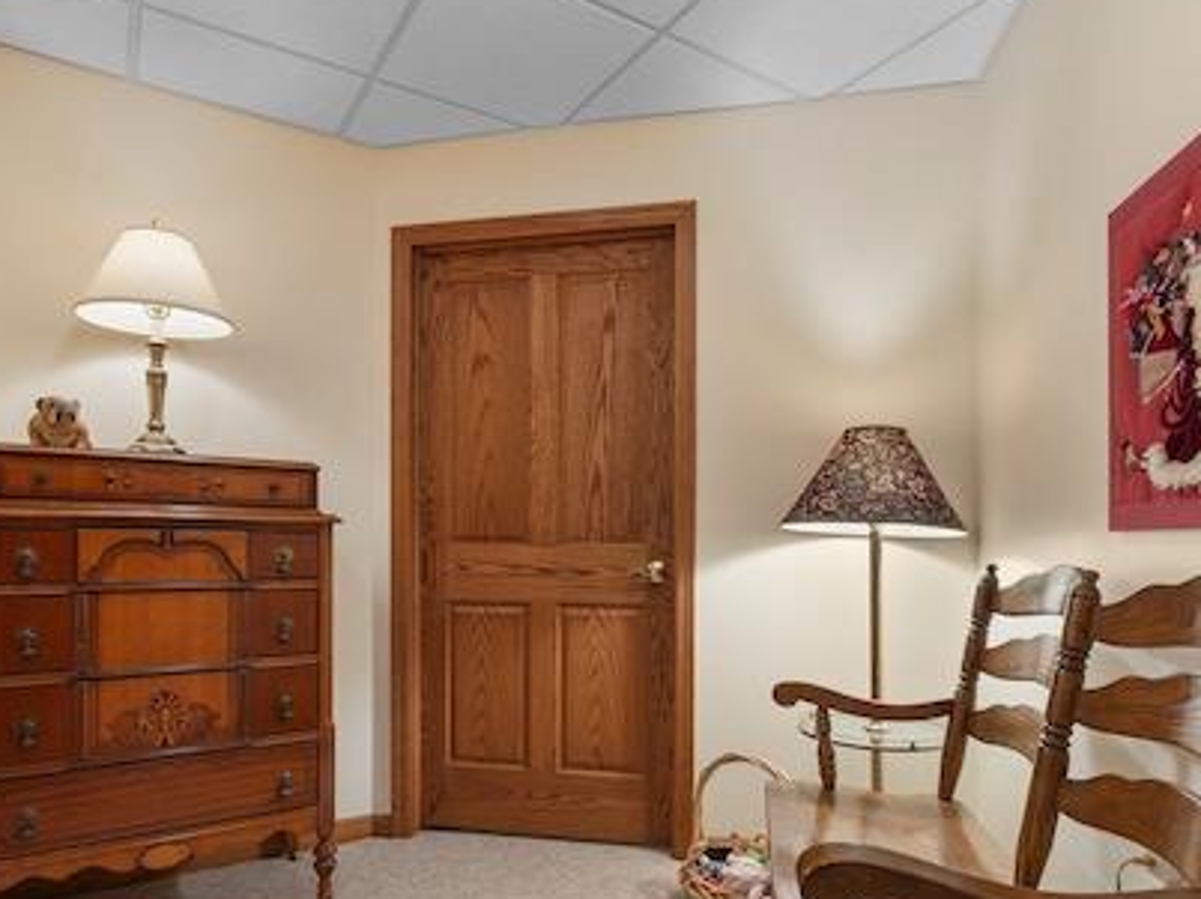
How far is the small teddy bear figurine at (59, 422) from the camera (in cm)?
211.1
